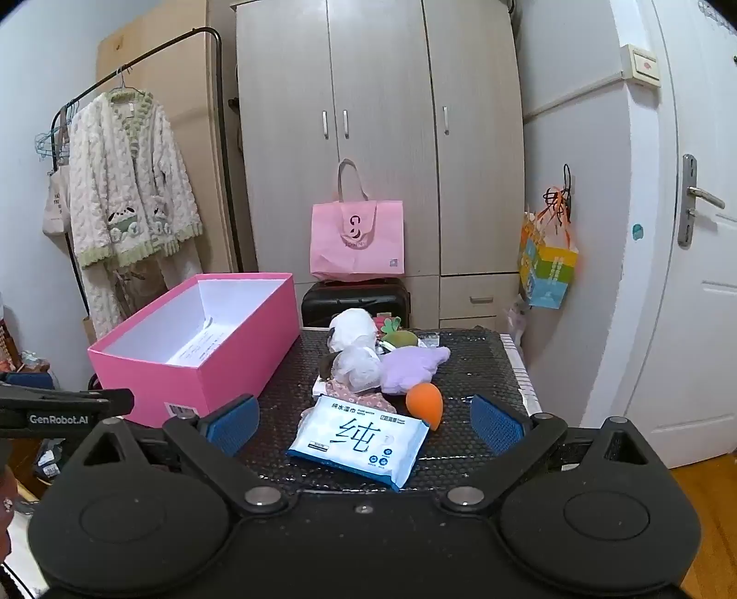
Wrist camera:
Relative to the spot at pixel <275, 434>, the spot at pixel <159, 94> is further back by 692 millimeters.
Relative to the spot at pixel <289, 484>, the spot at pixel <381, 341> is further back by 198 millimeters.
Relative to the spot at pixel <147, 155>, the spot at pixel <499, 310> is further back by 383 millimeters.
